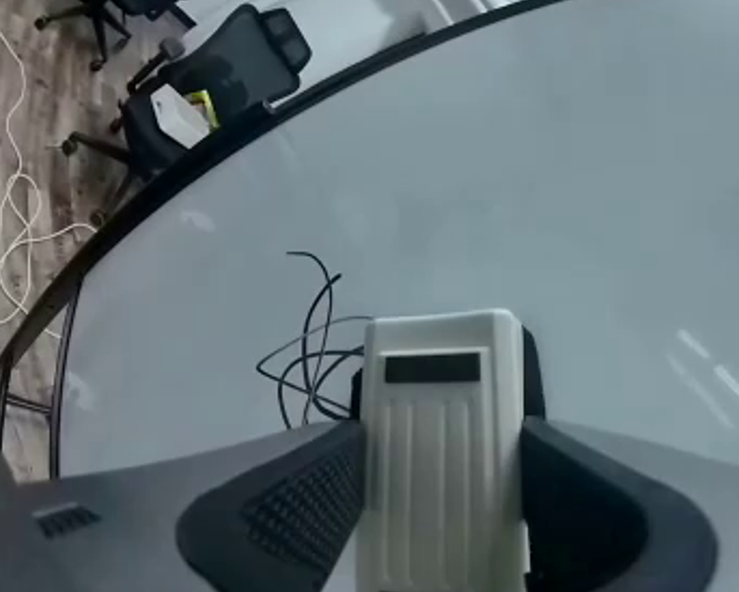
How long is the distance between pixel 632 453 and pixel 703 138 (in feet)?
0.563

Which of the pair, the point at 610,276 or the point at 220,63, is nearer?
the point at 610,276

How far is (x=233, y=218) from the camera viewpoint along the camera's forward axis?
0.789 ft

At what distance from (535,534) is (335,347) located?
11.1cm

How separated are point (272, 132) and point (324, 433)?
267mm

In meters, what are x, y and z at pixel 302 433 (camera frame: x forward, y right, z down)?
(0.087, -0.019, 0.037)

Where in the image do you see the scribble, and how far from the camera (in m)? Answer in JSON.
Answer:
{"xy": [309, 345], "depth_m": 0.163}

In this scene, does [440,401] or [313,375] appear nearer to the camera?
[440,401]

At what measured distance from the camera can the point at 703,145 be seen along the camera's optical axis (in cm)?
10.3

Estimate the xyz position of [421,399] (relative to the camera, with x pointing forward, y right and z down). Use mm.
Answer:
(98, 15, 32)

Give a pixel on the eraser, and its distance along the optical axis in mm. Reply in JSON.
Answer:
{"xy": [438, 483], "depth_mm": 89}

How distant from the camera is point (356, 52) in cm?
199.1

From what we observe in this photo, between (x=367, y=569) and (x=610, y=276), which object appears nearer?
(x=367, y=569)

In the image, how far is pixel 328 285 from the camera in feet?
0.567

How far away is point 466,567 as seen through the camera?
0.077m

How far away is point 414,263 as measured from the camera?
0.155m

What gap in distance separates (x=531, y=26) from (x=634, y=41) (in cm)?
8.4

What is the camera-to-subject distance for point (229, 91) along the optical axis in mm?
1399

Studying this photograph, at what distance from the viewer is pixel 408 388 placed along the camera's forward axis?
10.0 centimetres
